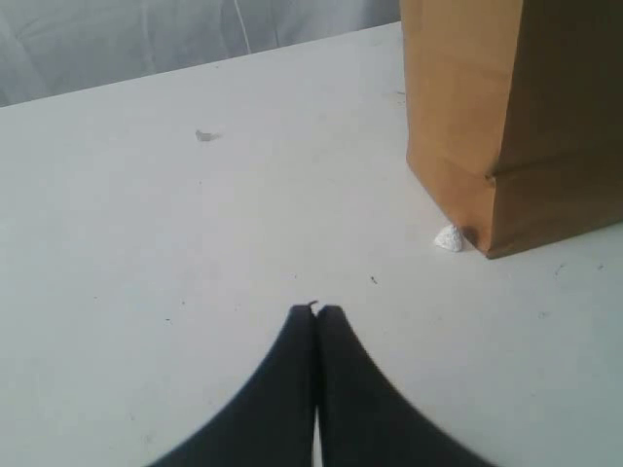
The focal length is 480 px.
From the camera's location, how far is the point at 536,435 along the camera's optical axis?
0.784 ft

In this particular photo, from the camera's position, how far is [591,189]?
0.32 meters

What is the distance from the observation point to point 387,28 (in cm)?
70.0

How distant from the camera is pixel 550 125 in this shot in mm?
273

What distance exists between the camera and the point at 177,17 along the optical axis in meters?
0.68

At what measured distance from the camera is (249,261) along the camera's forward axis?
14.17 inches

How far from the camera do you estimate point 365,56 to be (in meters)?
0.63

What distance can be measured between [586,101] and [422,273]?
142 mm

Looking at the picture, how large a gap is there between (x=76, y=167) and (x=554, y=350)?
457mm

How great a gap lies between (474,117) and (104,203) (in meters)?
0.33

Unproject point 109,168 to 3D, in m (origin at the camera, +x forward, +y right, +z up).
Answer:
(0.487, -0.203, 0.044)

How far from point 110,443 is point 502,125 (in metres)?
0.28

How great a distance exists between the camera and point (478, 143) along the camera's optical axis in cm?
29.8

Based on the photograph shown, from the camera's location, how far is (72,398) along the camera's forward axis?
28.6 centimetres

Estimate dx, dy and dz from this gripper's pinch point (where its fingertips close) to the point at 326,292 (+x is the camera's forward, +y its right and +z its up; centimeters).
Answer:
(20.7, 0.9, -2.3)

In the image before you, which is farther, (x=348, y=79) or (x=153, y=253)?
(x=348, y=79)

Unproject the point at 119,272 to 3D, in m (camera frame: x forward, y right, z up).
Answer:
(0.367, -0.146, -0.047)

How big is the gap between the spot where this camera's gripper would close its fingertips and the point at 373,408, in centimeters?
4.7

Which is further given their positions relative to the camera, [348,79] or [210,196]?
[348,79]

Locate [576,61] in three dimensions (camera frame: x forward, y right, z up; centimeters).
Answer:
(24.9, 13.7, 7.7)

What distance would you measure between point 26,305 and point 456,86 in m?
0.33

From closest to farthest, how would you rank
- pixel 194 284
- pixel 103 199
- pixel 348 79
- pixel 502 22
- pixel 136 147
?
pixel 502 22 < pixel 194 284 < pixel 103 199 < pixel 136 147 < pixel 348 79

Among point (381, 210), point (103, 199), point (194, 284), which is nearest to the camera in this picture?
point (194, 284)

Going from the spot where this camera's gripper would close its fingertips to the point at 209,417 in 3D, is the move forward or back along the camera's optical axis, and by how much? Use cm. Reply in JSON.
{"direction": "forward", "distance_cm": 14.7}

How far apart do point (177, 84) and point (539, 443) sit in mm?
568

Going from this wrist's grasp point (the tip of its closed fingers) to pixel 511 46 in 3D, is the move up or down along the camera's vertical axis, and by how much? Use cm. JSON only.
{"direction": "up", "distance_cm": 11.5}
